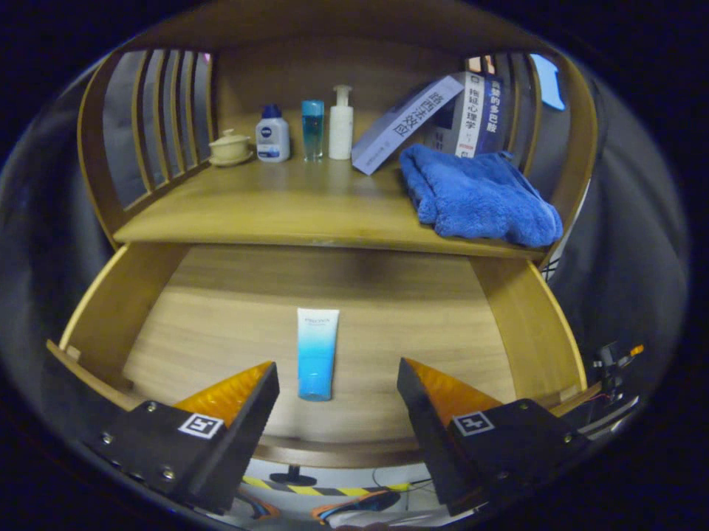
So how far away from us is the countertop at (277, 210) in this picture?
Answer: About 25.0 cm
Which is nearer in depth, the spot at (303, 400) or the spot at (149, 209)?
Answer: The spot at (303, 400)
Work out whether the spot at (166, 361) or the spot at (399, 114) is the more distant one.
Answer: The spot at (399, 114)
